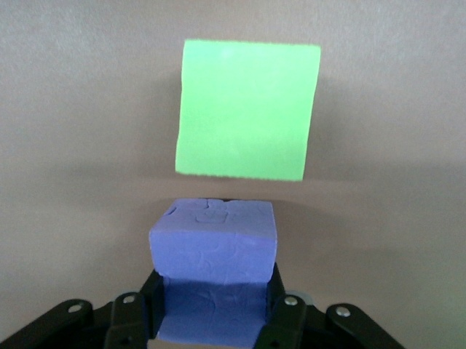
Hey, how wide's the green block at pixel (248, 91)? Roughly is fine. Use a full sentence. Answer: The breadth of the green block at pixel (248, 91) is about 6 cm.
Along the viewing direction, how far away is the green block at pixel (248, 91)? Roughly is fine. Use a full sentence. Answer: Looking through the camera, the green block at pixel (248, 91) is about 12 cm away.
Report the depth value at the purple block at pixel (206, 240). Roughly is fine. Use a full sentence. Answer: The camera is separated from the purple block at pixel (206, 240) by 13 cm.
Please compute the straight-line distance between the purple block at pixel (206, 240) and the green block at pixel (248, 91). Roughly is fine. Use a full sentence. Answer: The direct distance between the purple block at pixel (206, 240) and the green block at pixel (248, 91) works out to 7 cm.
